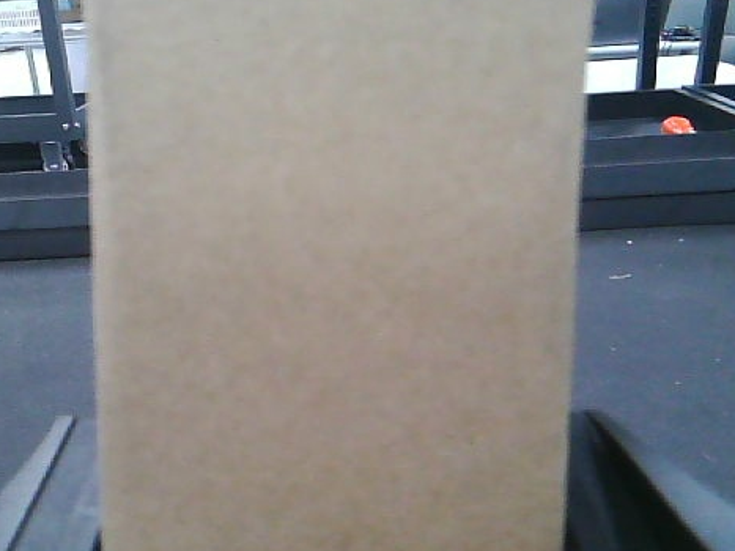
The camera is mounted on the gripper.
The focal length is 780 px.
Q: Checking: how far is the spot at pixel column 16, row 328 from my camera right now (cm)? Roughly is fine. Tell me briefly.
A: About 79 cm from the camera.
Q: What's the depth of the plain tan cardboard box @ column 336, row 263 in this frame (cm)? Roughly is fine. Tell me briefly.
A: 8 cm.
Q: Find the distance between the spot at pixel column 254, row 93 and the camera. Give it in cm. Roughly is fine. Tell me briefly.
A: Approximately 7 cm.
